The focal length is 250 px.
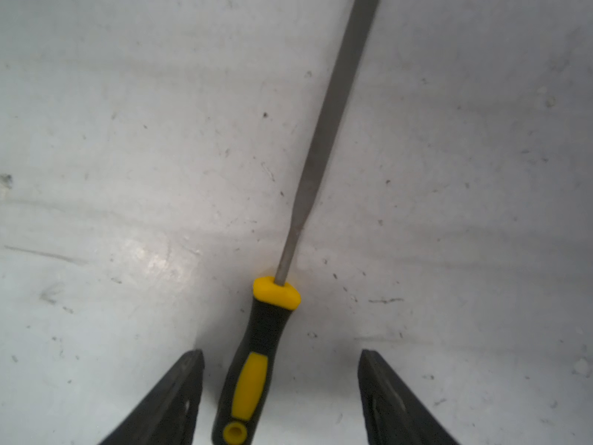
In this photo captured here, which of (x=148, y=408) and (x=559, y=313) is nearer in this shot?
(x=148, y=408)

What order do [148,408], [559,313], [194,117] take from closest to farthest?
[148,408], [194,117], [559,313]

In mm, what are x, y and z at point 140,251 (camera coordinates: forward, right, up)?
(87, -56, -10)

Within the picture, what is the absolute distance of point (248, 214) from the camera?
8.9 centimetres

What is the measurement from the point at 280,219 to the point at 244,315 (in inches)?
1.46

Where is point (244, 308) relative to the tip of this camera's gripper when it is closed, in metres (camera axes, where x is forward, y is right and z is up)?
(-0.001, -0.015, 0.020)

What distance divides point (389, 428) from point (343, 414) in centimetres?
3.0

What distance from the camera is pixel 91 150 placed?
8.1cm

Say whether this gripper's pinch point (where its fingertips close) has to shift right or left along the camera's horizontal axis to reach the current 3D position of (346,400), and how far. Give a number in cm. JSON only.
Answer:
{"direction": "right", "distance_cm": 2.5}

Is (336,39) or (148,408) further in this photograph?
(336,39)

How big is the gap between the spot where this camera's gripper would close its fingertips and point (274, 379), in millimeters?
10

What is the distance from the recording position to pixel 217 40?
0.081 metres

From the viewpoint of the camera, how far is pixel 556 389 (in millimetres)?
112

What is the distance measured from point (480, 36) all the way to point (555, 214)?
0.068 meters

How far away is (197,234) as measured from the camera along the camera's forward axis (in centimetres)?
8.8

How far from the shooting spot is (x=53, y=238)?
0.083 m

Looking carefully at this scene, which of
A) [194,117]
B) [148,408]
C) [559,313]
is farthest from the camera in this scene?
[559,313]

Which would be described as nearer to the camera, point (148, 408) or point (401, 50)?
point (148, 408)

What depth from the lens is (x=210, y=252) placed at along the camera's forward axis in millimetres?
90

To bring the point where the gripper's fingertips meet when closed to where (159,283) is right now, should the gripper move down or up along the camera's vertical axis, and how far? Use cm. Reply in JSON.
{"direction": "up", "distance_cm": 3.0}

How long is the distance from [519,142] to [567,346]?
0.269ft

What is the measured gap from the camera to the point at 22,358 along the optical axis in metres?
0.087

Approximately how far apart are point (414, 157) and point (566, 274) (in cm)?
7.8

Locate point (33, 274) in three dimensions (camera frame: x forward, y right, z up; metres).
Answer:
(0.084, -0.095, -0.017)

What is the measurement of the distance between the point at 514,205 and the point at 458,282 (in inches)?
1.34

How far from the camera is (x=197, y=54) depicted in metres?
0.081

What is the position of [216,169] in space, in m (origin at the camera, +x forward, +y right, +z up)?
(0.086, -0.028, 0.017)
